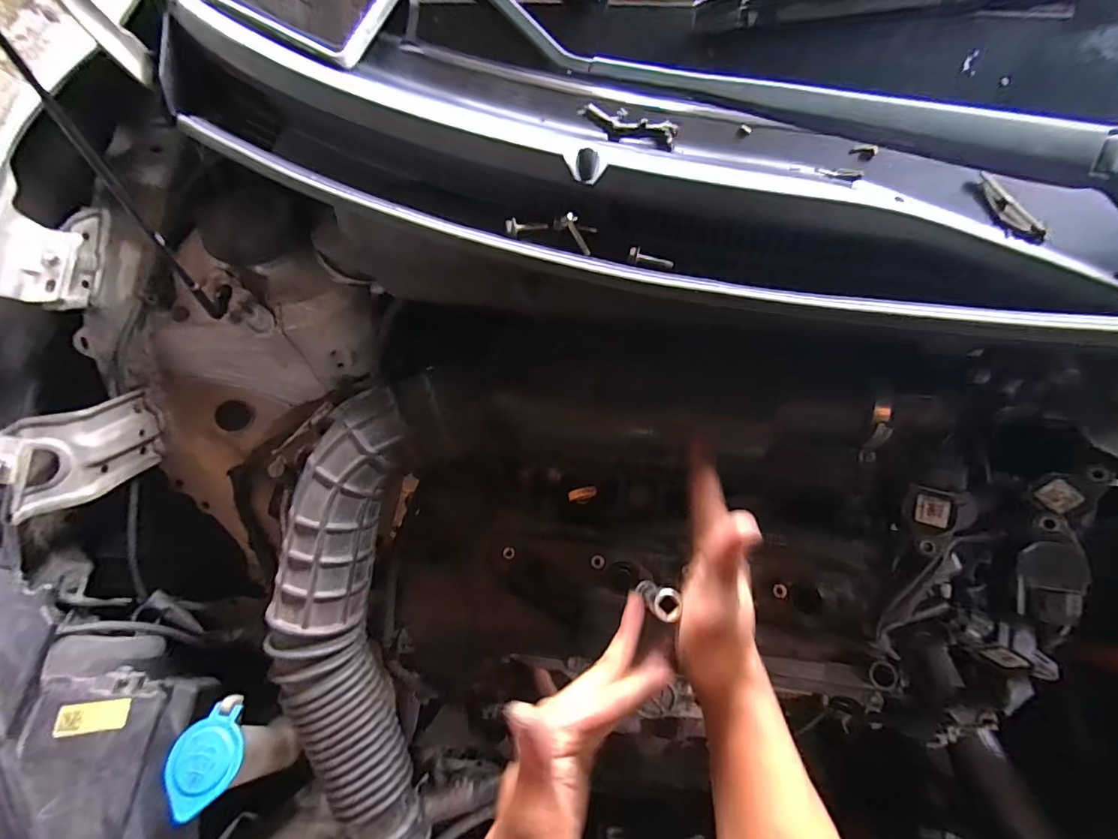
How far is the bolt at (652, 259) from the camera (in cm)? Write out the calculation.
Opposite edges: (627, 254), (674, 263)
Actual span: about 3.0 cm
Span in the image = sqrt((674 - 627)^2 + (263 - 254)^2) = 48 px
Focal length: about 480 px
Depth = focal length * actual span / span in the image = 480 * 3.0 / 48 = 30.0 cm
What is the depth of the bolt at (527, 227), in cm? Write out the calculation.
Opposite edges: (504, 227), (550, 227)
Actual span: about 3.0 cm
Span in the image = 550 - 504 = 46 px
Depth = focal length * actual span / span in the image = 480 * 3.0 / 46 = 31.3 cm
